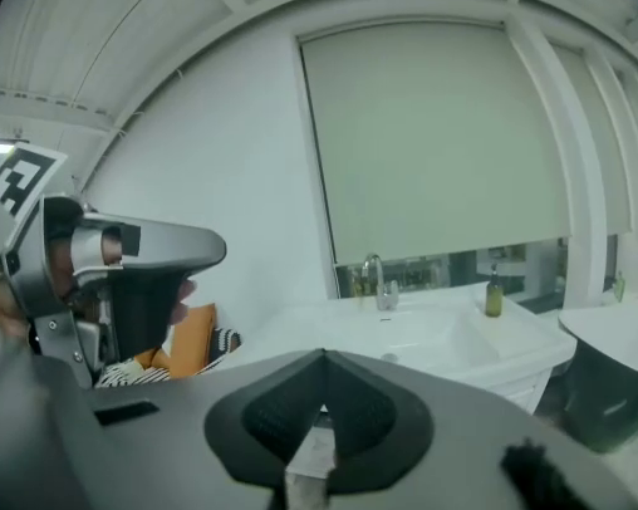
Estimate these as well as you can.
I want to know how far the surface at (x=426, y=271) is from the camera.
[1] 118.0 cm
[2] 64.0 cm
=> [1]
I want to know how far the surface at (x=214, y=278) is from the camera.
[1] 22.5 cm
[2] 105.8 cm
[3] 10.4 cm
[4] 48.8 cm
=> [2]
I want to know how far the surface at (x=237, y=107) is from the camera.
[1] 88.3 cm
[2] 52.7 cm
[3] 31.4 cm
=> [1]
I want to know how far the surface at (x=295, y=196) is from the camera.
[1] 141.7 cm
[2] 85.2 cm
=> [2]
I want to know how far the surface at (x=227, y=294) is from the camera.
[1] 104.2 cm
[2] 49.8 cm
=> [1]
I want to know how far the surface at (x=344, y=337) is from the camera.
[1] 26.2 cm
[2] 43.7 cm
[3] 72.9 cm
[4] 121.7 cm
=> [3]
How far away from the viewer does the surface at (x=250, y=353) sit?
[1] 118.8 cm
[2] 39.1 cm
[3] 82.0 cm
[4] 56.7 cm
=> [4]
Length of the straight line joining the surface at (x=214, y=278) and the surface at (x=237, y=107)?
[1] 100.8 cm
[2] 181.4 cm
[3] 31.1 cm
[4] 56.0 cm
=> [1]
